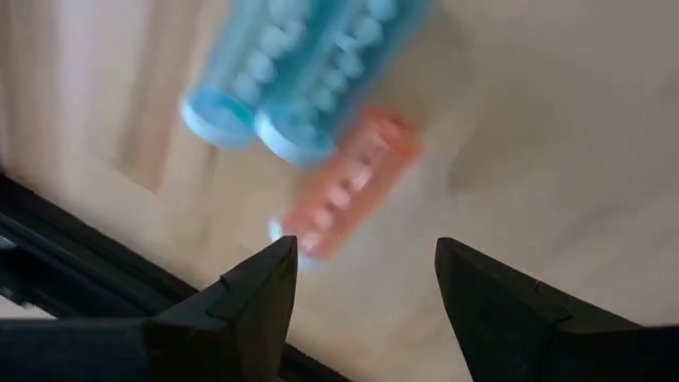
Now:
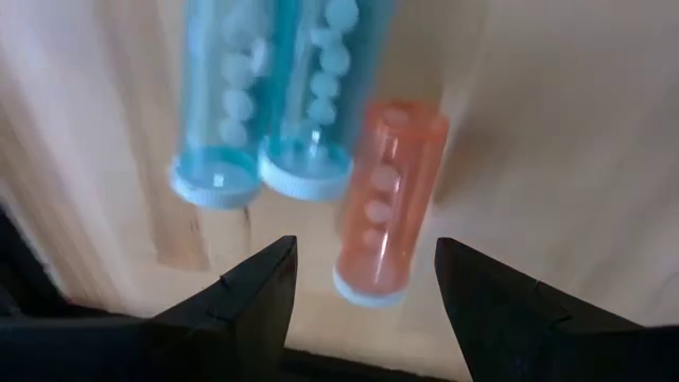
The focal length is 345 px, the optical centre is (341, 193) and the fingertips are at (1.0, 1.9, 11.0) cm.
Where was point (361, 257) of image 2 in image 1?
[304, 226]
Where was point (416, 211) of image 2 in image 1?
[367, 206]
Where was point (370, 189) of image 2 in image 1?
[338, 174]
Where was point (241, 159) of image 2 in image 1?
[240, 111]
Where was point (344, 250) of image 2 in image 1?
[292, 213]
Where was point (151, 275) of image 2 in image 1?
[99, 175]
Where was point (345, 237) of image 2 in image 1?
[298, 202]
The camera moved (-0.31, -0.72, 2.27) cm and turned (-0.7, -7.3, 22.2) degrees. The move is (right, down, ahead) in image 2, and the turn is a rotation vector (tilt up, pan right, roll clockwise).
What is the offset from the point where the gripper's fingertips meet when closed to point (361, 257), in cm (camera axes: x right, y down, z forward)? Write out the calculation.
Match in image 1: (304, 226)
Lens distortion: small
Corrected for the turn = (304, 226) rotated by (0.7, 7.3, -22.2) degrees = (361, 225)
Parallax in y = 225 - 257 = -32 px
Pixels from centre = 225 - 193 = 32 px
Depth = (focal length · move down - pixels from centre · move ahead) / parallax = (345 · (-0.72) - 32 · 2.27) / (-32) = (-248.4 - 72.64) / (-32) = -321.04 / (-32) = 10.0 cm
Right of the camera = (x - centre x) · depth / focal length = (361 - 341) · 10.0 / 345 = 0.6 cm
Down from the camera = (y - centre y) · depth / focal length = (257 - 193) · 10.0 / 345 = 1.9 cm
Offset = (right, down, depth) - fingertips = (0.6, 1.9, 10.0) - (1.0, 1.9, 11.0) = (-0.4, 0.0, -1.0) cm
Between the fingers? yes
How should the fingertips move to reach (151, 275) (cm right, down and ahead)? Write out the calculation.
Match in image 1: (99, 175)
Lens distortion: small
Corrected for the turn = (99, 175) rotated by (0.7, 7.3, -22.2) degrees = (168, 250)
Parallax in y = 250 - 275 = -25 px
Pixels from centre = 250 - 193 = 57 px
Depth = (focal length · move down - pixels from centre · move ahead) / parallax = (345 · (-0.72) - 57 · 2.27) / (-25) = (-248.4 - 129.39) / (-25) = -377.79 / (-25) = 15.1 cm
Right of the camera = (x - centre x) · depth / focal length = (151 - 341) · 15.1 / 345 = -8.3 cm
Down from the camera = (y - centre y) · depth / focal length = (275 - 193) · 15.1 / 345 = 3.6 cm
Offset = (right, down, depth) - fingertips = (-8.3, 3.6, 15.1) - (1.0, 1.9, 11.0) = (-9.3, 1.7, 4.1) cm
Between the fingers? no
